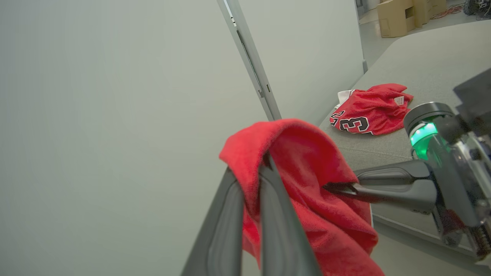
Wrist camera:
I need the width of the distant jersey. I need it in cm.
13.2
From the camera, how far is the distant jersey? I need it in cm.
49.8
